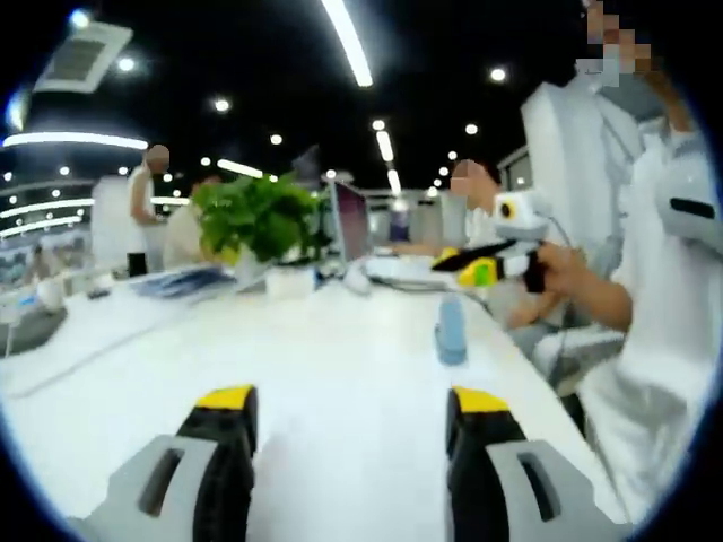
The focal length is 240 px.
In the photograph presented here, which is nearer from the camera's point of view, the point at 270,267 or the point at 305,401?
the point at 305,401

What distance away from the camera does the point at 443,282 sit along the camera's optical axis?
54.4 centimetres

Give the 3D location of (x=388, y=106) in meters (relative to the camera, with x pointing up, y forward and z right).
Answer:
(2.553, 2.882, 0.389)

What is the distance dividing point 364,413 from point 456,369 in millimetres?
97

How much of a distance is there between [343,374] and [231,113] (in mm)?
4027

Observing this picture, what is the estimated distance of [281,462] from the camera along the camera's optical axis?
9.9 centimetres

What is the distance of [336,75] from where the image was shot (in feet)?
6.97

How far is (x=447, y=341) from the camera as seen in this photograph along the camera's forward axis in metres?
0.19

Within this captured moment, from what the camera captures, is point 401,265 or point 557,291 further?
point 401,265

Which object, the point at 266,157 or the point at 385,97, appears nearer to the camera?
the point at 385,97

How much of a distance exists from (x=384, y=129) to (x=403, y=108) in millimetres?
735

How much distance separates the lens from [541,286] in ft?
0.93

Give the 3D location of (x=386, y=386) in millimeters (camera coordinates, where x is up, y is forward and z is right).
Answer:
(-84, 177, 20)

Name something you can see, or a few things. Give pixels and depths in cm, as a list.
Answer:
- white table (339, 361): 21.7 cm
- blue punch (451, 330): 20.0 cm

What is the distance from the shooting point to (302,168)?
1754 millimetres

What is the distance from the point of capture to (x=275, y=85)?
2179 mm

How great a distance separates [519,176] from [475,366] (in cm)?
460.5

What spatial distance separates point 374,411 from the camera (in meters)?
0.15
